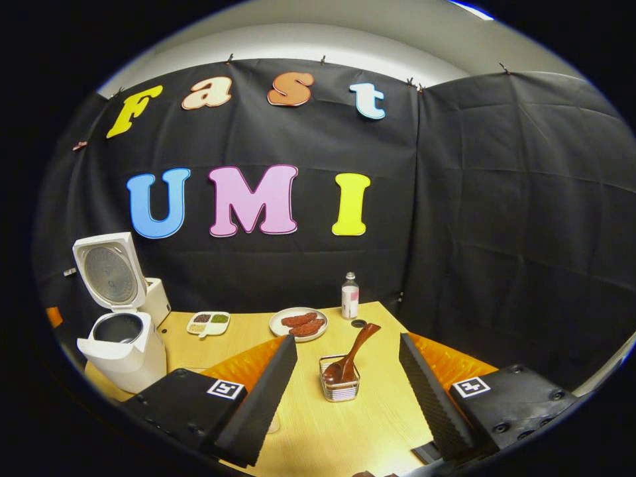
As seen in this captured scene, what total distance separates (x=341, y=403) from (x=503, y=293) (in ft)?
2.367

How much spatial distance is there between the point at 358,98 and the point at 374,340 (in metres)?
1.258

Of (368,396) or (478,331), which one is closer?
(368,396)

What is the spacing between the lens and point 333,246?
94.1 cm

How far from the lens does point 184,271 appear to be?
0.764 m

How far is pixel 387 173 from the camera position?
3.239ft

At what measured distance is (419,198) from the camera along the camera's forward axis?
978 millimetres

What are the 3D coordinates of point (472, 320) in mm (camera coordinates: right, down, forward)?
(647, 402, 672)

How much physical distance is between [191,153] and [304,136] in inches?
19.47

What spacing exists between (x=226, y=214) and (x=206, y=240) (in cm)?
14.7

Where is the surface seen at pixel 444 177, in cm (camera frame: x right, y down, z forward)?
(57.8, -33.1, 83.2)

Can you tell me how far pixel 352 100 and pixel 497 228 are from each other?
99.0 centimetres

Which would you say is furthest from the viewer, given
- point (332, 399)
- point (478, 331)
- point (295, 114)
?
point (295, 114)

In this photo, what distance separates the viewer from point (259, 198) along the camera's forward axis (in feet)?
2.662

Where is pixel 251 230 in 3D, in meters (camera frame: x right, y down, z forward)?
(-0.268, -0.038, 0.824)

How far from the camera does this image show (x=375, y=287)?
1.039 m

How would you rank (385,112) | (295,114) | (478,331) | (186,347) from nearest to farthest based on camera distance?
(186,347) → (478,331) → (295,114) → (385,112)

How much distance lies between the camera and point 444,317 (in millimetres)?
812

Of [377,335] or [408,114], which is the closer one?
[377,335]

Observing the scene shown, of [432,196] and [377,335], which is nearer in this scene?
[377,335]

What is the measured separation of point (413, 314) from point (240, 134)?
1.297 m

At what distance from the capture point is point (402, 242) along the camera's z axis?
3.451ft

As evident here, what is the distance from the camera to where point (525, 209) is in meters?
0.477
